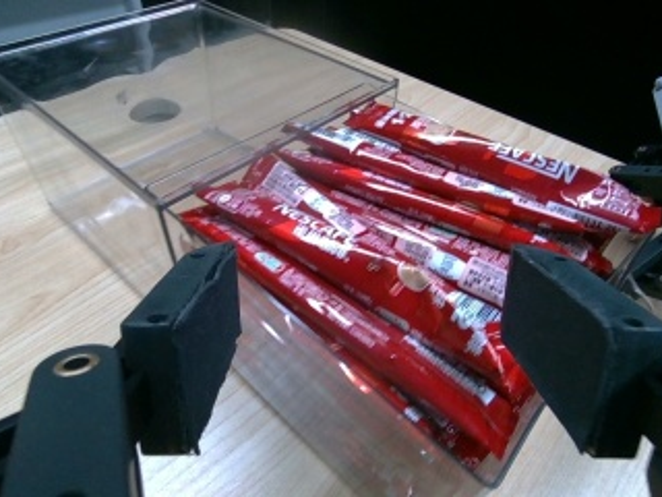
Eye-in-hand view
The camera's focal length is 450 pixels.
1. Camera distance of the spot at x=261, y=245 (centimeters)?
17.9
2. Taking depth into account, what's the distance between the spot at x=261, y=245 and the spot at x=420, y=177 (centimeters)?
7.4
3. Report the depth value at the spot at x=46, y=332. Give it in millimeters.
252
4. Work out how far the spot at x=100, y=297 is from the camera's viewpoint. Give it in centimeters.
27.2
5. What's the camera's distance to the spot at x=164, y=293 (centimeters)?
7.8
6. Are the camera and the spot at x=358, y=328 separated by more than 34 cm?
no
